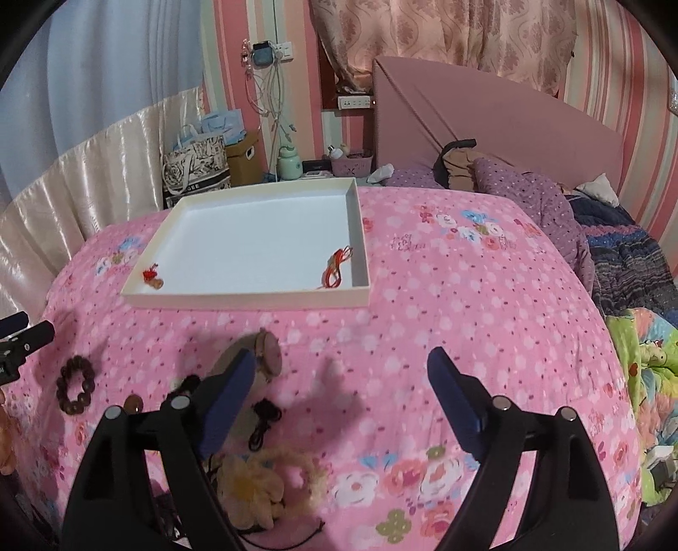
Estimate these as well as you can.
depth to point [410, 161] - 106.7 cm
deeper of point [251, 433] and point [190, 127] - Point [190, 127]
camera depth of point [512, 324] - 24.7 cm
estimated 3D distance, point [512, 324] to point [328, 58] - 117.2 cm
